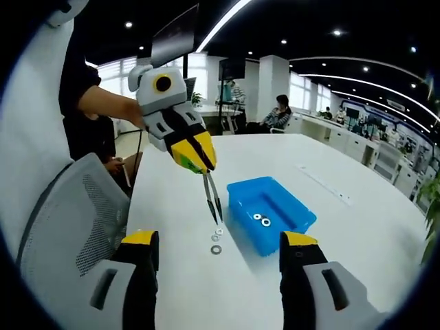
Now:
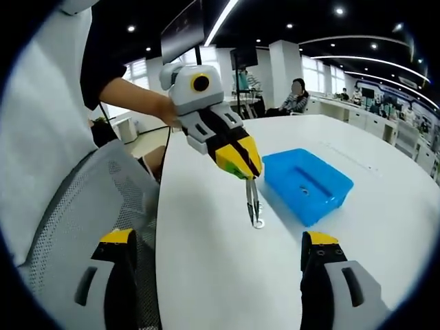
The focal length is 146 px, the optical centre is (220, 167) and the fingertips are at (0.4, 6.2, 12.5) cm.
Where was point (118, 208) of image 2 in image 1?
[91, 223]
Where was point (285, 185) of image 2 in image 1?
[248, 213]
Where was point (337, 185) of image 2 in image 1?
[299, 217]
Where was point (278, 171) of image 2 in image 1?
[244, 197]
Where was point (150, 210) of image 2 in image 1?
[120, 224]
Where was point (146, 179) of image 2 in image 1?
[117, 194]
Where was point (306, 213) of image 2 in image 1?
[263, 243]
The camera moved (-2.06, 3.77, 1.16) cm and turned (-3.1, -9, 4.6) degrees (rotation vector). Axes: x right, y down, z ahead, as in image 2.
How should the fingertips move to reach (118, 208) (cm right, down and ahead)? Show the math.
In image 1: (91, 223)
Lens distortion: too large to triangulate
Depth by eye ≈ 21.2 cm
Right of the camera ≈ -18.8 cm
Down from the camera ≈ 7.5 cm
From the fingertips = (right, down, depth) - fingertips = (-18.8, 7.5, 21.2) - (0.4, 6.2, 12.5) = (-19.2, 1.3, 8.7) cm
Between the fingers? no
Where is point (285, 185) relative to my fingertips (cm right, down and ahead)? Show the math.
In image 1: (248, 213)
Lens distortion: too large to triangulate
Depth by eye ≈ 23.4 cm
Right of the camera ≈ 11.3 cm
Down from the camera ≈ 3.0 cm
From the fingertips = (right, down, depth) - fingertips = (11.3, 3.0, 23.4) - (0.4, 6.2, 12.5) = (10.9, -3.2, 10.9) cm
Between the fingers? no
